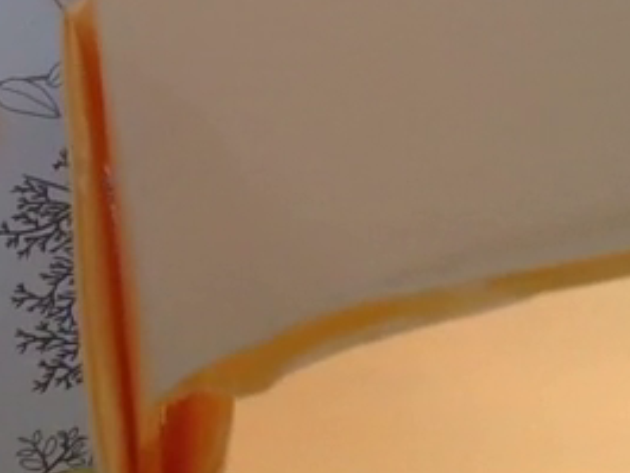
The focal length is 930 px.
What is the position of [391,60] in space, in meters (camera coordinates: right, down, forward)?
(0.005, -0.013, 0.069)

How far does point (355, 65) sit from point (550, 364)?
2.66 inches

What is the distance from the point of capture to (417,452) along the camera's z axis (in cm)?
13.3

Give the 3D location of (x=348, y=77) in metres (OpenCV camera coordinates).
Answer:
(0.002, -0.012, 0.068)

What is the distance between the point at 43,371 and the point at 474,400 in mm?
66

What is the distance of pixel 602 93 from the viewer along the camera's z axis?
2.69 inches

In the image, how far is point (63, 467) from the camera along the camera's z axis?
144 millimetres

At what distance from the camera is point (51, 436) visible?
14.4 cm

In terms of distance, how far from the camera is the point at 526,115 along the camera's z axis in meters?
0.067

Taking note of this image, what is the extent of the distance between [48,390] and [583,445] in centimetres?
7.9

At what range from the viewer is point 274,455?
0.420ft

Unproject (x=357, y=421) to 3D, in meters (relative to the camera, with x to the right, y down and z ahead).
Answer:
(0.005, 0.024, 0.125)

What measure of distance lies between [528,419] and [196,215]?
8.2 cm

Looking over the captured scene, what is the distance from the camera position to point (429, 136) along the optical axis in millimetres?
66

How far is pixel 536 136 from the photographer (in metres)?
0.066

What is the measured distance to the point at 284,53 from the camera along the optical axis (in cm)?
6.9

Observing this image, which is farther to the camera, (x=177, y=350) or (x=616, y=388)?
(x=616, y=388)

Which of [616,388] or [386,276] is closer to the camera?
[386,276]
